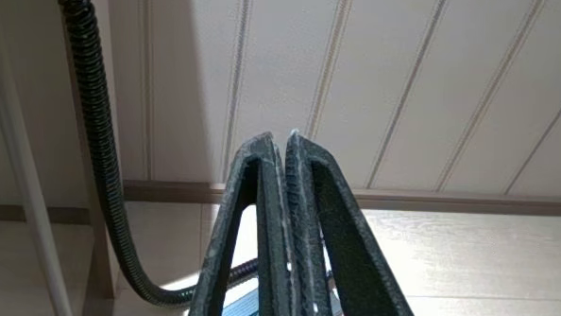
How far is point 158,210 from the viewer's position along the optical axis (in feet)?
3.457

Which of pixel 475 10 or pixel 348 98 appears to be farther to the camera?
pixel 348 98

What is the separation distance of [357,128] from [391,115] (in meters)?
0.057

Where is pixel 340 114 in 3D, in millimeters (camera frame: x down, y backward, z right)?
(-68, -955, 90)

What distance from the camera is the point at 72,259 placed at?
960mm

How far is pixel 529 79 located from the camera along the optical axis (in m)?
0.932

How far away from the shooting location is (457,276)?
105.9cm

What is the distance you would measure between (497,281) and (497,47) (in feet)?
1.370

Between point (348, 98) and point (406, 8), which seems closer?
point (406, 8)

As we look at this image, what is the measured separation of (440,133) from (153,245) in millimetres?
509

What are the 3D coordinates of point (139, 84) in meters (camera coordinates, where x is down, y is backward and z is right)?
(-0.106, -0.862, -0.205)

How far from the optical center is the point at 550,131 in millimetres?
1031

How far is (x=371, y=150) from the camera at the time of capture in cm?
103.9

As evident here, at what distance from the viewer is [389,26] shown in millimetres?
824

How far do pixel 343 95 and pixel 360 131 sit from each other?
0.098 meters

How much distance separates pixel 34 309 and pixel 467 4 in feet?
2.503

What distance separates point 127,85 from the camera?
0.864 m

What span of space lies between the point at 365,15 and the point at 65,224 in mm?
590

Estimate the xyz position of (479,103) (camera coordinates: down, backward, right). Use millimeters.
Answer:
(-83, -962, 302)

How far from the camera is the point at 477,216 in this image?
3.754ft
